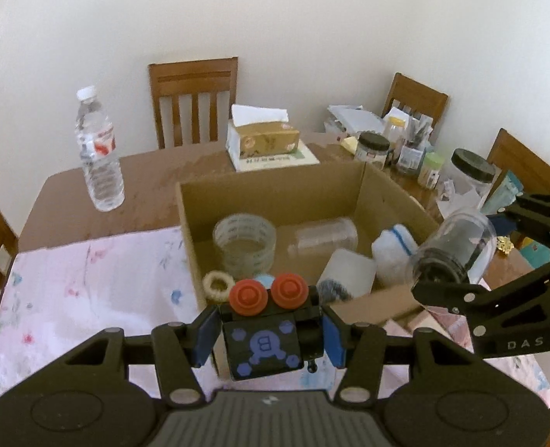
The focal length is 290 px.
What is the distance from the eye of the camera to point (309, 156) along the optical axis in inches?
23.67

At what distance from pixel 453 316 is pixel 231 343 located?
1.012 ft

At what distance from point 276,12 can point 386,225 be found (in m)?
1.156

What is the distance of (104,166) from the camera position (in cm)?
41.0

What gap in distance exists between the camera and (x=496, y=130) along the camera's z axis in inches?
36.02

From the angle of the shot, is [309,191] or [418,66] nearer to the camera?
[309,191]

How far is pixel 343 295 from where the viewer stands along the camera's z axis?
0.273m

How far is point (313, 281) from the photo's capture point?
374 mm

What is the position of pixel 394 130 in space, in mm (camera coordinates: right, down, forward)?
(325, -259, 716)

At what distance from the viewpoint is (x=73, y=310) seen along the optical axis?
0.289 metres

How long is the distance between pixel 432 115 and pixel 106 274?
4.773 feet

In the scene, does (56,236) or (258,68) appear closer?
(56,236)

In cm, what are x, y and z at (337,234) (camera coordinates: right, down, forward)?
(8.4, 1.4, 38.2)

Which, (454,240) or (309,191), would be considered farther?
(309,191)

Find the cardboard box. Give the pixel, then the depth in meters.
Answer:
(273,199), 0.412 meters

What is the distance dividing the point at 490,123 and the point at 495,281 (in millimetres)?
936

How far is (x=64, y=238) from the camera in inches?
15.51

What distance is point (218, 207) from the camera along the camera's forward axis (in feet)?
1.260
